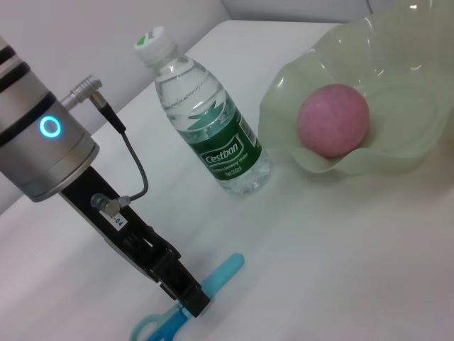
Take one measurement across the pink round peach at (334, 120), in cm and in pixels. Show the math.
Real span ~ 6.2 cm
Opposite edges: (303, 103), (364, 138)
Span in the image = sqrt((364 - 303)**2 + (138 - 103)**2) = 70 px
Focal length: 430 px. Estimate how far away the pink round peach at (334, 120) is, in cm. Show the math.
Distance from the camera = focal length * real span / span in the image = 430 * 6.2 / 70 = 38.1 cm
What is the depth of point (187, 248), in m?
0.430
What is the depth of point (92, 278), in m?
0.477
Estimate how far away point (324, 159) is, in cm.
38.6
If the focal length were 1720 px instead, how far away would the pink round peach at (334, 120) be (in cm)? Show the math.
Distance from the camera = focal length * real span / span in the image = 1720 * 6.2 / 70 = 152.3 cm
